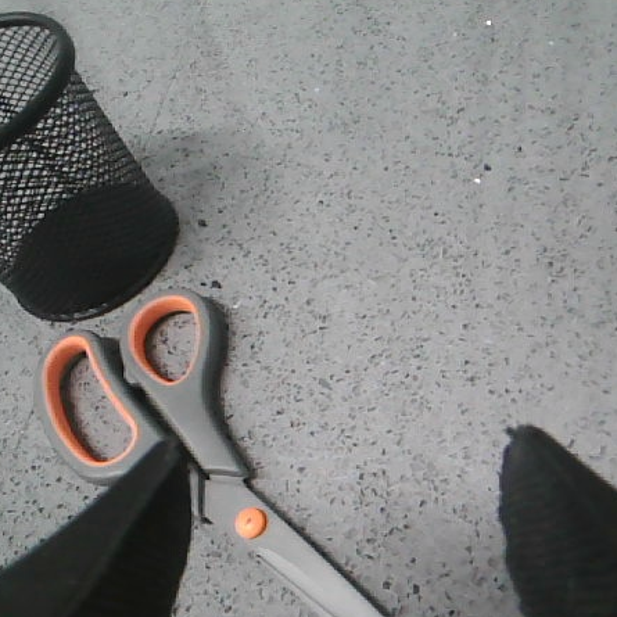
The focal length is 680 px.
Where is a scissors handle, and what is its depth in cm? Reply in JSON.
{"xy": [78, 344], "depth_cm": 28.1}
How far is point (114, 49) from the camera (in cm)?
42.8
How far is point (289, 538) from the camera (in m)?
0.220
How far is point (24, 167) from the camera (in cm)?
24.1
